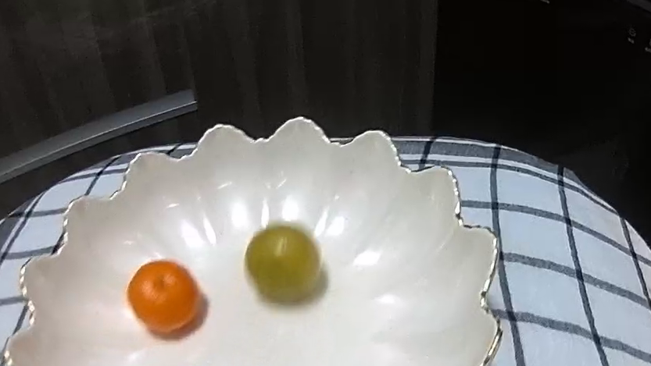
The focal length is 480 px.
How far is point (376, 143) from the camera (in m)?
0.332
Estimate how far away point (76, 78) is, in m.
0.556
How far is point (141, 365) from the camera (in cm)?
27.3
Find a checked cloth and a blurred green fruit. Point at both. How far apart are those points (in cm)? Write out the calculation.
Checked cloth: pixel (573, 269), depth ≈ 32.2 cm
Blurred green fruit: pixel (281, 265), depth ≈ 28.5 cm
Gap in the image plane ≈ 20.0 cm
Depth gap = 32.2 - 28.5 = 3.7 cm
Straight-line distance = √(gap in the image plane² + depth gap²) = √(20.0² + 3.7²) = 20.3 cm
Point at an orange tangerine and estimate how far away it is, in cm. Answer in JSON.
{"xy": [164, 296], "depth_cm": 27.3}
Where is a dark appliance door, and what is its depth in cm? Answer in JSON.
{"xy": [627, 74], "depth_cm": 44.2}
